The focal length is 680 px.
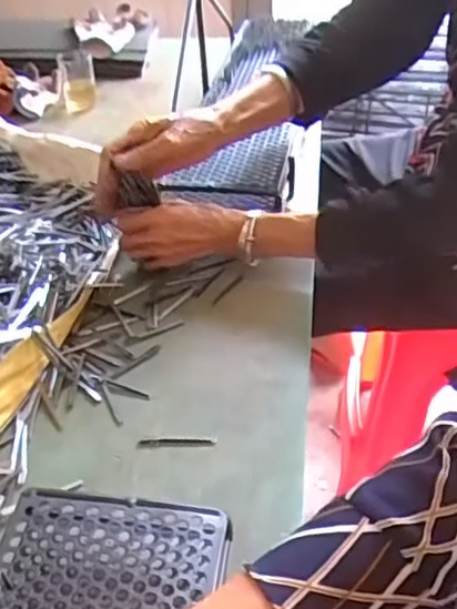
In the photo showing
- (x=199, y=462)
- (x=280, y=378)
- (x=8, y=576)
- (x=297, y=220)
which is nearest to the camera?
(x=8, y=576)

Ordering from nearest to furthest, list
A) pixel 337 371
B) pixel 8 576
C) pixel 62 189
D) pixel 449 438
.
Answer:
pixel 449 438 < pixel 8 576 < pixel 62 189 < pixel 337 371

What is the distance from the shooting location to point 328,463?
4.422 feet

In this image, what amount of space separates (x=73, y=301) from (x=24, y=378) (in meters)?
0.113

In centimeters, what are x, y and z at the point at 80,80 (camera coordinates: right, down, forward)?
(-26.5, -39.9, 123.0)

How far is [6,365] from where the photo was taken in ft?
1.992

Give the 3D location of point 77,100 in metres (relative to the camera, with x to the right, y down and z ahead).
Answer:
(-0.269, -0.362, 1.223)

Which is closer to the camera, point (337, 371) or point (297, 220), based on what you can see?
point (297, 220)

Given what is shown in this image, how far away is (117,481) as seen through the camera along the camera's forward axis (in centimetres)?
56.0

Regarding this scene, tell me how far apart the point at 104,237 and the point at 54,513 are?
1.539 feet

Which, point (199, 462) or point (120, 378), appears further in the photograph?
point (120, 378)

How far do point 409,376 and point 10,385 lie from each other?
62.0cm

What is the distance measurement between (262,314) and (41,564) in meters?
0.387

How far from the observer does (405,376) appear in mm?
1022

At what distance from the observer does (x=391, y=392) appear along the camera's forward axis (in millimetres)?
1053

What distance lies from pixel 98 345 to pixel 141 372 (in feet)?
0.214

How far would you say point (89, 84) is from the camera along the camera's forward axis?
4.038 feet

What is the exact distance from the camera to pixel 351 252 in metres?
0.800

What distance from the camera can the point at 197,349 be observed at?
67.3cm

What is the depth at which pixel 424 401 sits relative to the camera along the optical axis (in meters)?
1.044

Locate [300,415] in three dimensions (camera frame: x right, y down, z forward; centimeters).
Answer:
(6.4, 10.0, 61.2)

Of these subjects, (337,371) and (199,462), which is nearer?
(199,462)

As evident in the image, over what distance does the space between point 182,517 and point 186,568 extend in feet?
0.124
